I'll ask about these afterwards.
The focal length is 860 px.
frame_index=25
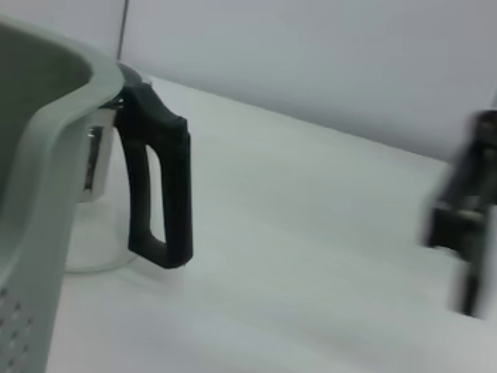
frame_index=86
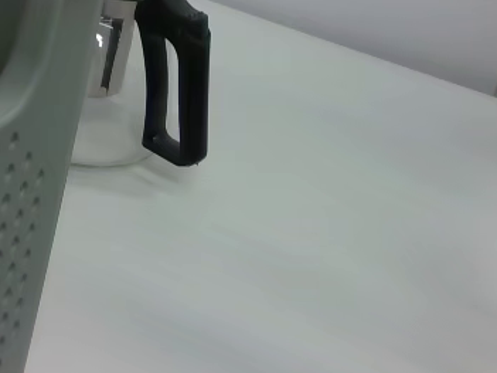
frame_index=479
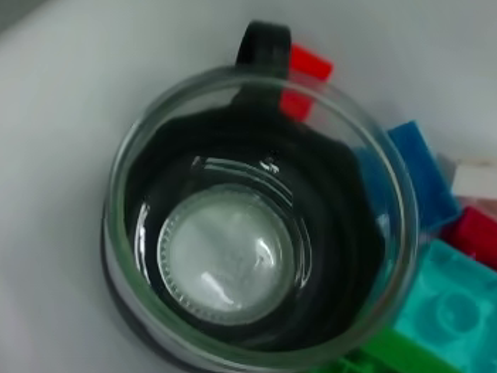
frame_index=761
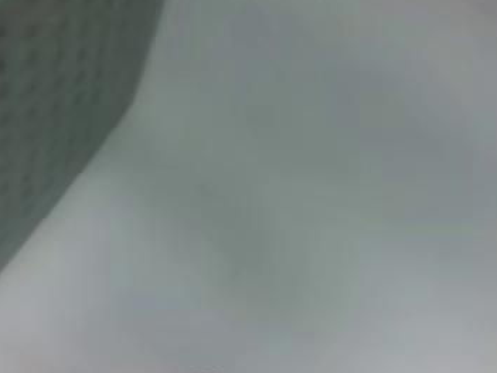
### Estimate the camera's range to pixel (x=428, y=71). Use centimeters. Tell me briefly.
Approximately 37.3 centimeters.

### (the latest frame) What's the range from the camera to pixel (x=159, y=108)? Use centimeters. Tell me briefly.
It's 32.7 centimeters away.

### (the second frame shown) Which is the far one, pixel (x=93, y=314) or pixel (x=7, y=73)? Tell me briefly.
Pixel (x=93, y=314) is more distant.

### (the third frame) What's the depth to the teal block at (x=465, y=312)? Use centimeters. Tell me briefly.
About 24.9 centimeters.

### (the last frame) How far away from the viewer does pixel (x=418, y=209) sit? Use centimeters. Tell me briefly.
The depth is 34.1 centimeters.

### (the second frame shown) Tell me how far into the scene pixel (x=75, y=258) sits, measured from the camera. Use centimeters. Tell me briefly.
It's about 43.7 centimeters away.

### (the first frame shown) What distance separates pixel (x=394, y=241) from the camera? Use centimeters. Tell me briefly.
Approximately 65.9 centimeters.

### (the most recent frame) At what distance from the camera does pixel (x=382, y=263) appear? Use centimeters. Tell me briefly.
Looks like 32.5 centimeters.

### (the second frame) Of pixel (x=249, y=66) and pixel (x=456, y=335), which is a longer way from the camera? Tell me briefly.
Pixel (x=249, y=66), I'd say.

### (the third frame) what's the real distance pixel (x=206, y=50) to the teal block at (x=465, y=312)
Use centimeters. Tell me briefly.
Looks like 10.8 centimeters.

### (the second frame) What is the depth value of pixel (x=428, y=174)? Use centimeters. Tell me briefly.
The camera is 64.3 centimeters from pixel (x=428, y=174).

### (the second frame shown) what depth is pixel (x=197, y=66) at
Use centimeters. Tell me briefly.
48.4 centimeters.

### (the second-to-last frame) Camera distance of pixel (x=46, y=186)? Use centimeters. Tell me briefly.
Around 23.8 centimeters.

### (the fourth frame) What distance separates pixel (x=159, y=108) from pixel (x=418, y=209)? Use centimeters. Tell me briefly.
roughly 10.8 centimeters

